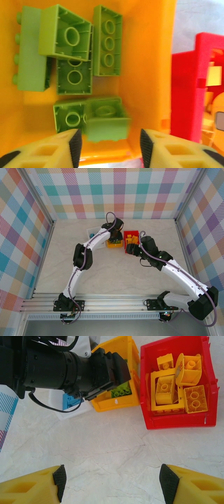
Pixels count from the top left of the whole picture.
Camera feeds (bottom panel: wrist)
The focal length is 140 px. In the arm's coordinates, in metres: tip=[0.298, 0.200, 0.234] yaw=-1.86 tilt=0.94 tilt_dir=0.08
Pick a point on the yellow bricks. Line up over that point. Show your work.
Yellow bricks: at (168, 393)
Where the gripper would land: (161, 475)
Gap right in the picture: about 0.042 m
Gap up in the picture: about 0.150 m
Picture right, in the arm's axes = (cos(yaw), sin(yaw)) = (cos(-1.86), sin(-1.86)) = (-0.285, -0.958)
Picture up, in the arm's axes = (-sin(yaw), cos(yaw)) = (0.958, -0.285)
Move = gap right * picture right + gap up * picture up = 0.042 * (-0.285, -0.958) + 0.150 * (0.958, -0.285) = (0.132, -0.083) m
New position = tip + move = (0.298, 0.200) + (0.132, -0.083) = (0.430, 0.117) m
Length of the move = sqrt(0.132^2 + (-0.083)^2) = 0.156 m
Lined up before the move (within 0.02 m)? 0.156 >= 0.02, so no
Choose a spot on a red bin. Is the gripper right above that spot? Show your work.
Red bin: at (147, 388)
Where the gripper would land: (161, 475)
Gap right in the picture: about 0.005 m, after correcting for the viewing angle (in raw pixels, the point is left of the landing spot)
Gap up in the picture: about 0.164 m
Picture right, in the arm's axes = (cos(yaw), sin(yaw)) = (cos(-1.86), sin(-1.86)) = (-0.285, -0.958)
Picture up, in the arm's axes = (-sin(yaw), cos(yaw)) = (0.958, -0.285)
Move = gap right * picture right + gap up * picture up = 0.005 * (-0.285, -0.958) + 0.164 * (0.958, -0.285) = (0.156, -0.052) m
New position = tip + move = (0.298, 0.200) + (0.156, -0.052) = (0.454, 0.148) m
Length of the move = sqrt(0.156^2 + (-0.052)^2) = 0.164 m
Lined up (within 0.02 m)? 0.164 >= 0.02, so no
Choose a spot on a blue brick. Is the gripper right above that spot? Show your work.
Blue brick: at (70, 400)
Where the gripper would land: (161, 475)
Gap right in the picture: about -0.233 m
Gap up in the picture: about 0.219 m
Picture right, in the arm's axes = (cos(yaw), sin(yaw)) = (cos(-1.86), sin(-1.86)) = (-0.285, -0.958)
Picture up, in the arm's axes = (-sin(yaw), cos(yaw)) = (0.958, -0.285)
Move = gap right * picture right + gap up * picture up = -0.233 * (-0.285, -0.958) + 0.219 * (0.958, -0.285) = (0.276, 0.161) m
New position = tip + move = (0.298, 0.200) + (0.276, 0.161) = (0.574, 0.361) m
Length of the move = sqrt(0.276^2 + 0.161^2) = 0.320 m
Lined up (within 0.02 m)? 0.320 >= 0.02, so no
